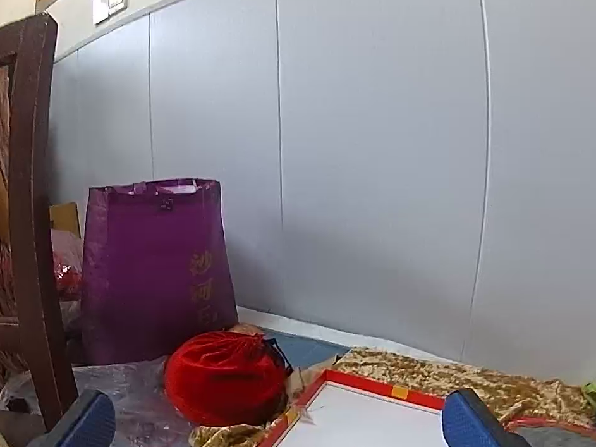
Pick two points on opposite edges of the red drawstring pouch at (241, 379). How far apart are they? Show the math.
True span ≈ 17.3 cm
Edges: (165, 379), (286, 379)
Span in the image = 286 − 165 = 121 px
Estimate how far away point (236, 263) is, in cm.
87.5
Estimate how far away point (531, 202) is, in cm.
51.5
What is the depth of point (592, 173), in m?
0.442
